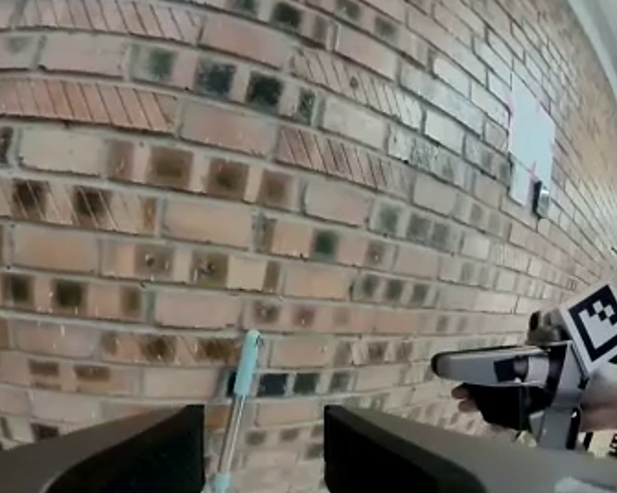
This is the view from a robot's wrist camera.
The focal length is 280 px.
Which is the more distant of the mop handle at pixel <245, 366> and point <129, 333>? The mop handle at pixel <245, 366>.
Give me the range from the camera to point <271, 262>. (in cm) About 38.3cm.
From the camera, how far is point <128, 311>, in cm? About 30.3cm.
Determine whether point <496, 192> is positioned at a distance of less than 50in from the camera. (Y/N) Y.
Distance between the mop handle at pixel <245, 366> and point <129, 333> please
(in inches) About 6.7in.
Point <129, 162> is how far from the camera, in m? About 0.283m.
